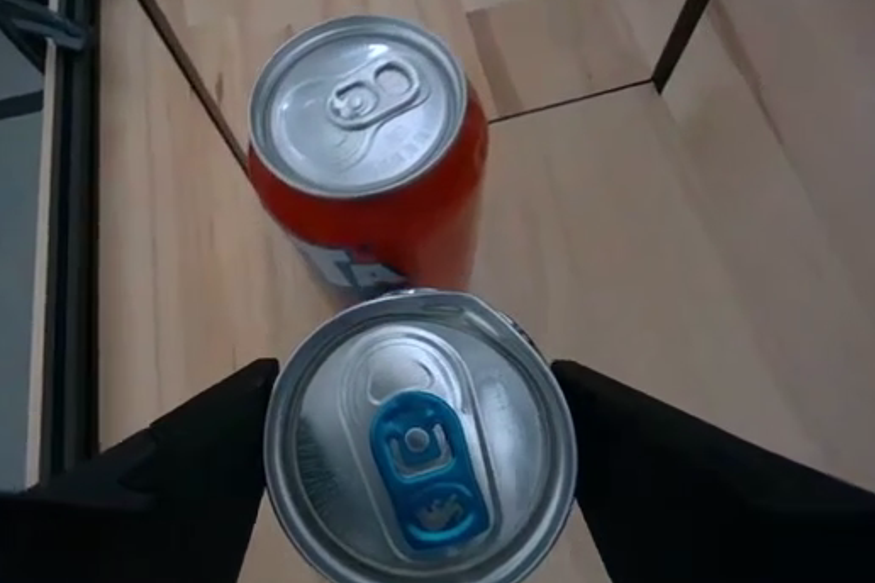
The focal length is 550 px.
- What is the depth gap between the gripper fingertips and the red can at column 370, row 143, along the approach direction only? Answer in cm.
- around 3.0cm
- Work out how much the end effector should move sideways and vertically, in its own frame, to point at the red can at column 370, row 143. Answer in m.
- left: 0.010m, then up: 0.045m
